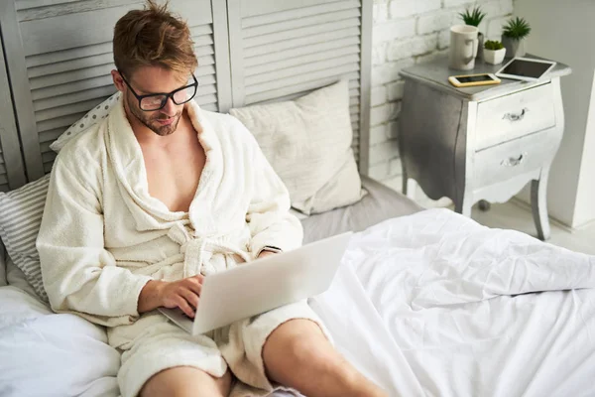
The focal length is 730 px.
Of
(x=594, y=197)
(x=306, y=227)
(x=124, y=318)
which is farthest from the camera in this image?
(x=594, y=197)

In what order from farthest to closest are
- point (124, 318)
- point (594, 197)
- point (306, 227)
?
point (594, 197)
point (306, 227)
point (124, 318)

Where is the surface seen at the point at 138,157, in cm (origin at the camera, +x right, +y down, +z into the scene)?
(-38, -10, 172)

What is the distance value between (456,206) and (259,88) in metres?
0.77

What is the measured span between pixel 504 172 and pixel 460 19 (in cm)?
60

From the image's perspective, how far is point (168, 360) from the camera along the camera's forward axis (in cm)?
141

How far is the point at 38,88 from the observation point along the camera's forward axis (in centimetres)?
192

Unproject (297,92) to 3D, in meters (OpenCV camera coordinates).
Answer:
(0.00, -0.34, 2.36)

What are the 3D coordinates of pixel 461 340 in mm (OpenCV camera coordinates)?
(359, 312, 1592)

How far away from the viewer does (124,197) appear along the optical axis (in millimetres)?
1698

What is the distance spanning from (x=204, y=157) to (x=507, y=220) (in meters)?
1.55

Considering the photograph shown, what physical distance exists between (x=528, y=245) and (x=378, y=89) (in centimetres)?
92

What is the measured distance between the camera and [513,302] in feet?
5.55

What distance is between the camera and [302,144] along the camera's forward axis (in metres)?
2.24

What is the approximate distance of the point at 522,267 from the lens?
5.78 feet

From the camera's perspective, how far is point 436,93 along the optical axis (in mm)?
2400

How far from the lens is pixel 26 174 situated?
198cm

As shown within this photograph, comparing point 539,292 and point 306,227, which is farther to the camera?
point 306,227

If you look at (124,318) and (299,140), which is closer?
(124,318)

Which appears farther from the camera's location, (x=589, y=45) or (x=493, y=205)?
(x=493, y=205)

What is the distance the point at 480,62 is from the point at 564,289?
42.4 inches

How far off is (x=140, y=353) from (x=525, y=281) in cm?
90

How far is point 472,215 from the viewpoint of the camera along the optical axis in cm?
297
